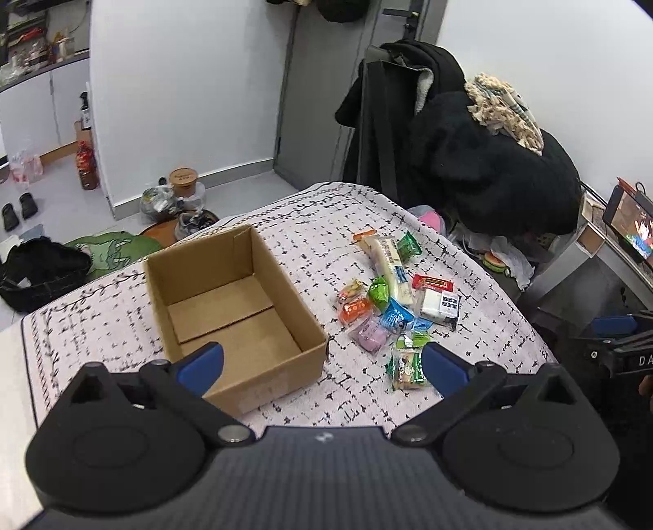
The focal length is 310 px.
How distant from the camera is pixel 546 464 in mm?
39

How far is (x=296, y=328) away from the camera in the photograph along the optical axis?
363 millimetres

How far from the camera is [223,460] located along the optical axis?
1.98 inches

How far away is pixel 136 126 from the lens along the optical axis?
1009 mm

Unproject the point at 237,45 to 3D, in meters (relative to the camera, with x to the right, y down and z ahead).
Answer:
(-0.384, -1.025, 1.043)

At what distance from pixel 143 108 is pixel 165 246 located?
618 millimetres

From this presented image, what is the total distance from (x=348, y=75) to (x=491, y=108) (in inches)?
30.37

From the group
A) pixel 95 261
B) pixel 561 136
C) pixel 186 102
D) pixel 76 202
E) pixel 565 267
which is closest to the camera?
pixel 565 267

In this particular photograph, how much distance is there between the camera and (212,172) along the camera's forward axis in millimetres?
1444

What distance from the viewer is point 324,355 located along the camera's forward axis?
0.995 ft

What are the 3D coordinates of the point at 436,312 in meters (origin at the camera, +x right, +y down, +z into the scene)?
(0.172, 0.062, 0.436)

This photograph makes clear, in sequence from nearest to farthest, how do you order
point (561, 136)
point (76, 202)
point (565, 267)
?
point (565, 267) < point (561, 136) < point (76, 202)

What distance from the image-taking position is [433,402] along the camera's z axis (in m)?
0.36

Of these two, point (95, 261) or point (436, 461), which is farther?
point (95, 261)

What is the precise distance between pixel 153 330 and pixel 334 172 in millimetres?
1149

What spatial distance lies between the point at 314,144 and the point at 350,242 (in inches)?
39.49

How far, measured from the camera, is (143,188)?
1.22 m

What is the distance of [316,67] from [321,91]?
12.9 cm

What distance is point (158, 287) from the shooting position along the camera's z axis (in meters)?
0.37

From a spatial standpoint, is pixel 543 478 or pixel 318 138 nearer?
pixel 543 478

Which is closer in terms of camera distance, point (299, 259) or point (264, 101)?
point (299, 259)

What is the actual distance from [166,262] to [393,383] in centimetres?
32.7

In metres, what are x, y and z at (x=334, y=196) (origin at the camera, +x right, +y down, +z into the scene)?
(0.026, -0.163, 0.639)
